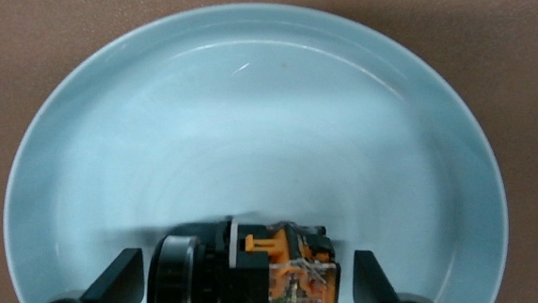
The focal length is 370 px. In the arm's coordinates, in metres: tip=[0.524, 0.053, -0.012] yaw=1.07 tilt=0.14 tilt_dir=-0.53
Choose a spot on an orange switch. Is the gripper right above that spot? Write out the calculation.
Orange switch: at (278, 289)
Spot straight below the gripper: (248, 270)
Gap right in the image ≈ 0.013 m
Gap up in the image ≈ 0.015 m, ignoring height (the point only appears below the landing spot because of the viewpoint)
Image right, in the arm's axes = (cos(yaw), sin(yaw)) = (cos(1.07), sin(1.07)) = (0.480, 0.877)
Image up, in the arm's axes = (-sin(yaw), cos(yaw)) = (-0.877, 0.480)
Move = gap right · image right + gap up · image up = 0.013 · (0.480, 0.877) + 0.015 · (-0.877, 0.480) = (-0.007, 0.019) m
Target = tip + move = (0.524, 0.053) + (-0.007, 0.019) = (0.517, 0.072) m
Distance to move = √((-0.007)² + 0.019²) = 0.02025 m
Lined up (within 0.02 m)? 0.02025 ≥ 0.02, so no
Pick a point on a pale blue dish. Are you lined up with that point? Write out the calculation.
Pale blue dish: at (249, 119)
Spot straight below the gripper: (248, 270)
Gap right in the image ≈ 0.003 m
Gap up in the image ≈ 0.071 m
Image right, in the arm's axes = (cos(yaw), sin(yaw)) = (cos(1.07), sin(1.07)) = (0.480, 0.877)
Image up, in the arm's axes = (-sin(yaw), cos(yaw)) = (-0.877, 0.480)
Move = gap right · image right + gap up · image up = 0.003 · (0.480, 0.877) + 0.071 · (-0.877, 0.480) = (-0.061, 0.037) m
Target = tip + move = (0.524, 0.053) + (-0.061, 0.037) = (0.463, 0.090) m
Distance to move = √((-0.061)² + 0.037²) = 0.071 m
Lined up (within 0.02 m)? 0.071 ≥ 0.02, so no
